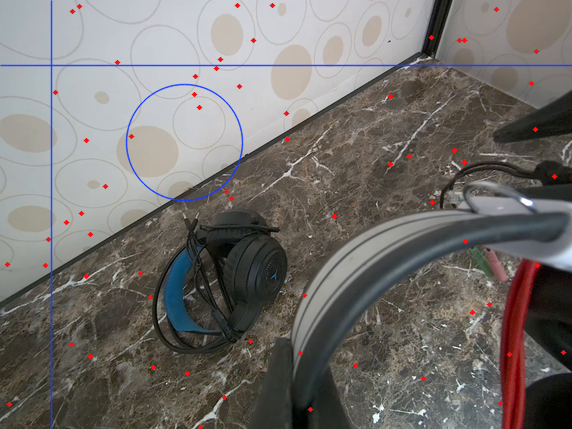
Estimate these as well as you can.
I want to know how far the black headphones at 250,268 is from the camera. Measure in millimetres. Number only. 318
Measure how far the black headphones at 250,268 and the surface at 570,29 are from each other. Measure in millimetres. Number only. 714
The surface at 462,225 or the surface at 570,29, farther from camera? surface at 570,29
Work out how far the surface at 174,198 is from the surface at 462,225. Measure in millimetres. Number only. 581
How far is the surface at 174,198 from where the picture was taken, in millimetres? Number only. 560
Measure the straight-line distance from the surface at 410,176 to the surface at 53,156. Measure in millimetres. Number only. 619
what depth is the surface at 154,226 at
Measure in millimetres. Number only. 511
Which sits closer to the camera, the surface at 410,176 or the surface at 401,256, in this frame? surface at 401,256
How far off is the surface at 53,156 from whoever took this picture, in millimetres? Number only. 408
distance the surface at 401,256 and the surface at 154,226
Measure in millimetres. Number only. 540
